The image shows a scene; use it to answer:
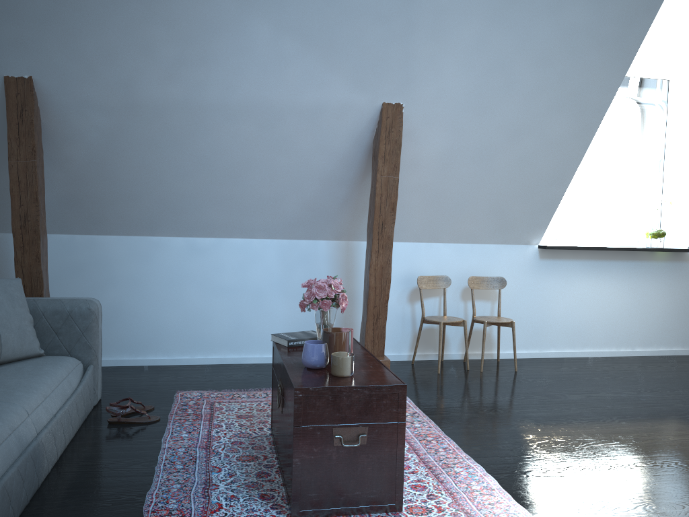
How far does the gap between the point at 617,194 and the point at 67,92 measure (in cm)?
1975

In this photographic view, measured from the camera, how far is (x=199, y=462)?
2.66 m

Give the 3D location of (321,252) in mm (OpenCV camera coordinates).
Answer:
(-179, -49, 4613)

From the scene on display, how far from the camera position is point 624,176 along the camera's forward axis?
787 inches

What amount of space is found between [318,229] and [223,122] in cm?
114

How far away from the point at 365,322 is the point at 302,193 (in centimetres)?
102

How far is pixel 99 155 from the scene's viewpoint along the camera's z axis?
12.6 ft

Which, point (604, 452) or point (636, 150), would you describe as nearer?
point (604, 452)

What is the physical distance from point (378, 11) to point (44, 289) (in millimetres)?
2620

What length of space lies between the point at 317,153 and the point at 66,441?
7.54ft

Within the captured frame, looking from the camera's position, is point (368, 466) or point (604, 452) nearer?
point (368, 466)

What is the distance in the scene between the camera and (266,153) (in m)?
3.98

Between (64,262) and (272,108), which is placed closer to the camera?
(272,108)

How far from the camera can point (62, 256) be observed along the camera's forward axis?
4.24 m

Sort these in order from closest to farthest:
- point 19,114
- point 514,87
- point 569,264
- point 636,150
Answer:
point 19,114 < point 514,87 < point 569,264 < point 636,150

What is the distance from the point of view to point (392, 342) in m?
4.78

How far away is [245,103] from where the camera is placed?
12.2 feet

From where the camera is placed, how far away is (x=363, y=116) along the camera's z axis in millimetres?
3885

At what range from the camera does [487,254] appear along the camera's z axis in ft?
16.1

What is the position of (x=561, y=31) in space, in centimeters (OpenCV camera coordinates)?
(133, -139, 365)

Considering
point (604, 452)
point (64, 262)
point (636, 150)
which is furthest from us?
point (636, 150)

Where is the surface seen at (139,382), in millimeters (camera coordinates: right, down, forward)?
(-1350, 818, 3933)

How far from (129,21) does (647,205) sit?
2011 cm
